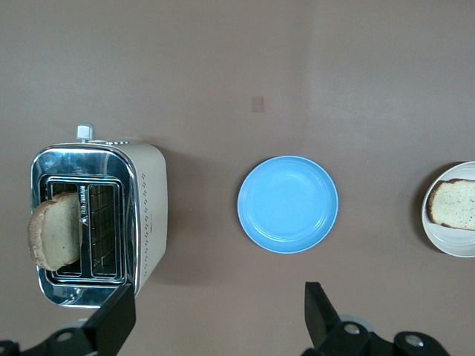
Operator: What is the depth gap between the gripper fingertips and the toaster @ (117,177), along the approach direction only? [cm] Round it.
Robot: 24 cm
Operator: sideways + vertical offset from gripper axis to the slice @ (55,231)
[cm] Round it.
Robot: left 24 cm, down 3 cm
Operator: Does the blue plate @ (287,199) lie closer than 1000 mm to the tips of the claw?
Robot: yes
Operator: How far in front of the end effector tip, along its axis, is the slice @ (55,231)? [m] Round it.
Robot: 0.22 m
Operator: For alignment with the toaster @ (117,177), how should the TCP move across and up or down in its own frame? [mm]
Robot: left 160 mm, up 46 mm
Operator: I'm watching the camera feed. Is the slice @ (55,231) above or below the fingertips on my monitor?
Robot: above
